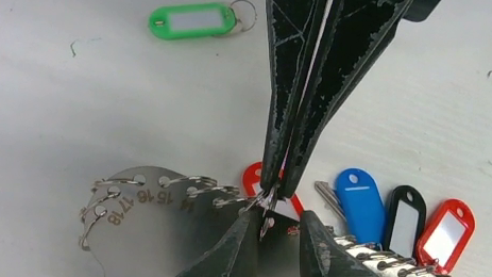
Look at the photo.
Q1. When a scanner sweeps this picture from top to bottom, does it reach the blue tag at (356, 188) earlier than the green tag at (207, 19)?
A1. no

Q2. If a crop box centered on the blue tag at (356, 188) were slid until it was centered on the green tag at (207, 19), would it slide right or left?
A2. left

